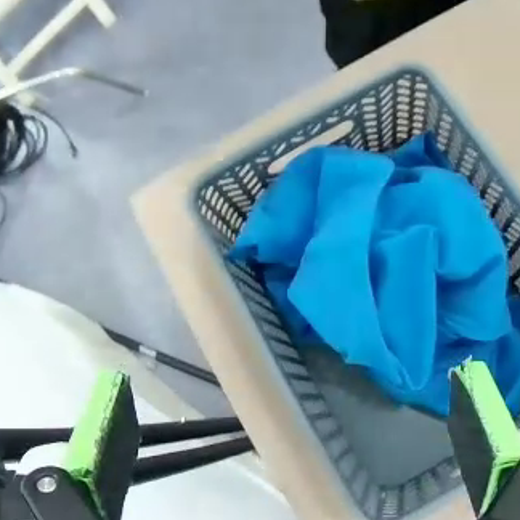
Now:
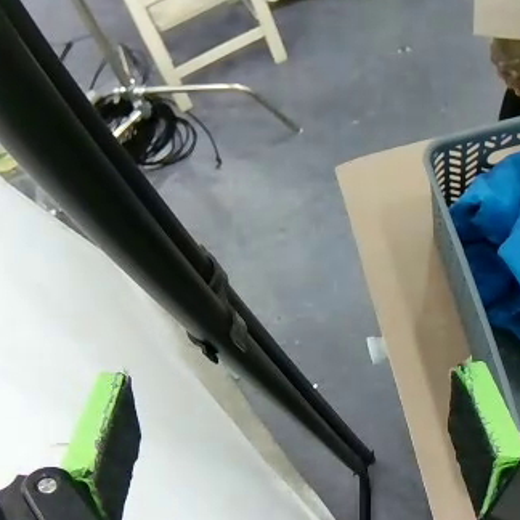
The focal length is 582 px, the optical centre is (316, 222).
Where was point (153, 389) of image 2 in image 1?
[64, 417]
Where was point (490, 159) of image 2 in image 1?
[271, 170]
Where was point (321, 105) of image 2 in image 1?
[160, 59]
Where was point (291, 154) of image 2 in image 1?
[142, 121]
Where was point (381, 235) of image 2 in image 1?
[188, 266]
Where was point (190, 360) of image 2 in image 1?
[100, 361]
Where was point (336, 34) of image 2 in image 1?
out of view
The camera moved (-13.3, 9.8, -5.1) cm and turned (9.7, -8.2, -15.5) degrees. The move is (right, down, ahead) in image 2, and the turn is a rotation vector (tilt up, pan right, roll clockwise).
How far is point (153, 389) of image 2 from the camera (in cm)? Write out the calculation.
In image 1: (64, 417)
Lens distortion: too large to triangulate
Depth ≈ 104.8 cm
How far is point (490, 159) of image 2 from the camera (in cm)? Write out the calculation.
In image 1: (271, 170)
Lens distortion: too large to triangulate
Depth ≈ 53.7 cm
